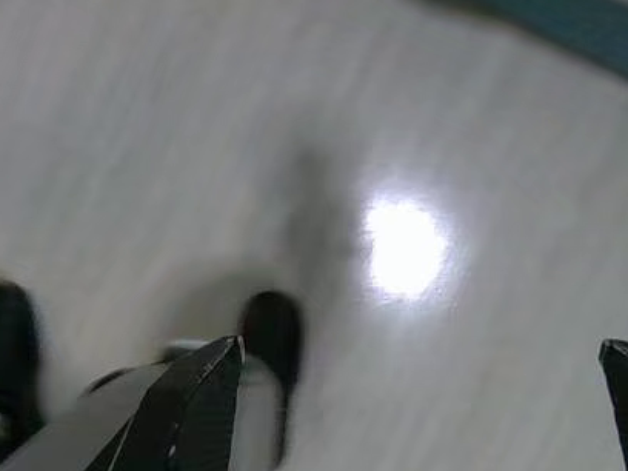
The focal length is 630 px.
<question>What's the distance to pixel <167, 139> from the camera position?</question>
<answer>About 64 cm</answer>
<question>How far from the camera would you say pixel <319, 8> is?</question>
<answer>About 62 cm</answer>
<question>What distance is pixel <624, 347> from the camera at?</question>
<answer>About 10 cm</answer>
